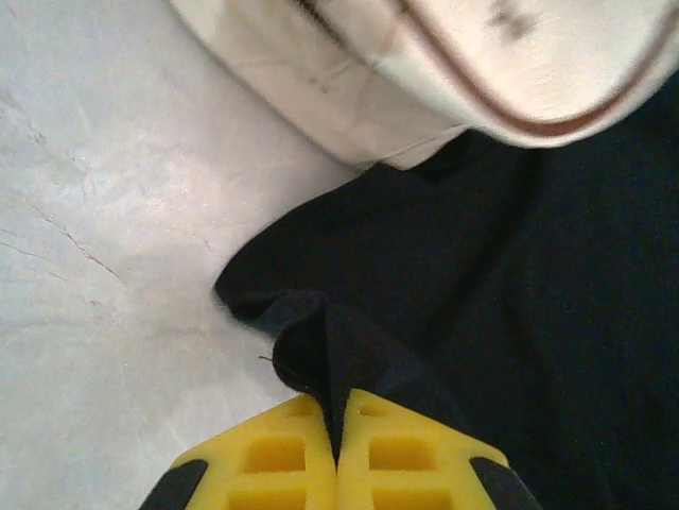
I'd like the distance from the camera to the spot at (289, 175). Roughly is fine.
Approx. 20 cm.
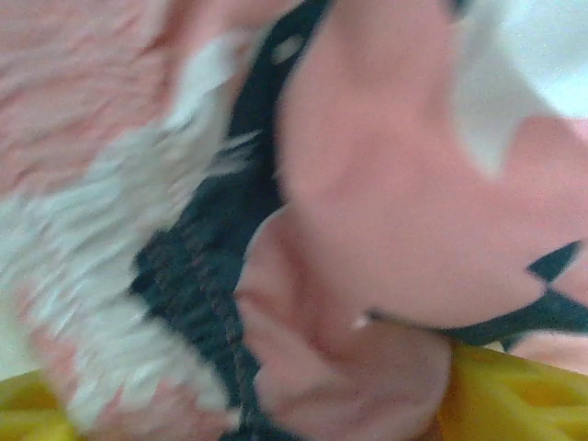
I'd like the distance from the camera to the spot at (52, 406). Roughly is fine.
Approx. 6 cm.
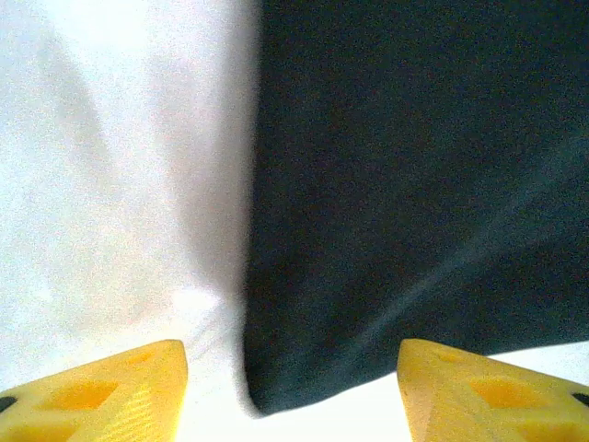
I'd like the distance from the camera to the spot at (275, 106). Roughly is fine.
Approx. 10 cm.
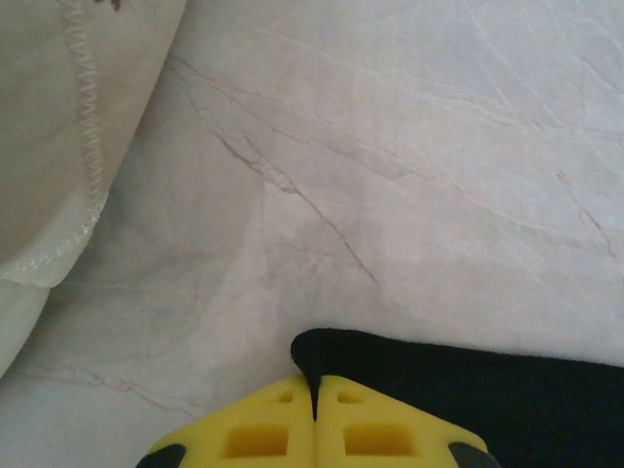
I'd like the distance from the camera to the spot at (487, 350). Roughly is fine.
Approx. 10 cm.
